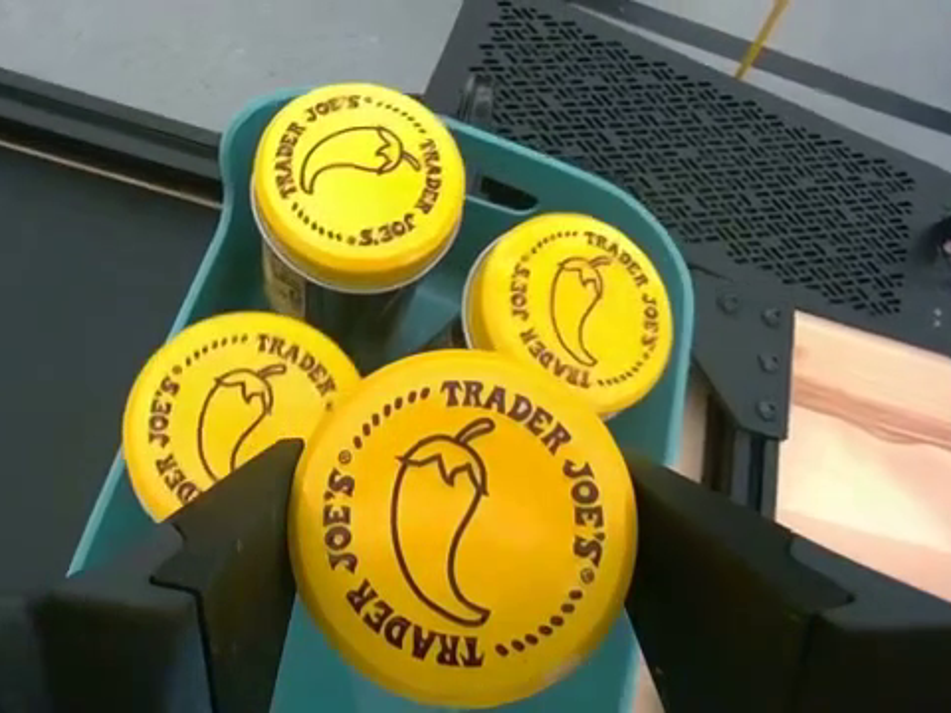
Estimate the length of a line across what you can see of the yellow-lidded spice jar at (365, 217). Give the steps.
Physical span ≈ 4.7 cm
Opposite edges: (258, 153), (437, 260)
Span in the image = √((437 - 258)² + (260 - 153)²) = 209 px
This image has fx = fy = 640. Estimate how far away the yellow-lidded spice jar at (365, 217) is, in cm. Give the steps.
Depth = focal length × physical span / span in the image = 640 × 4.7 / 209 = 14.4 cm
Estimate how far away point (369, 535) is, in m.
0.08
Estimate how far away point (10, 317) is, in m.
0.23
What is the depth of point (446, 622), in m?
0.08
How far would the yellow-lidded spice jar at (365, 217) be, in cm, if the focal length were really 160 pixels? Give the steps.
Depth = focal length × physical span / span in the image = 160 × 4.7 / 209 = 3.6 cm
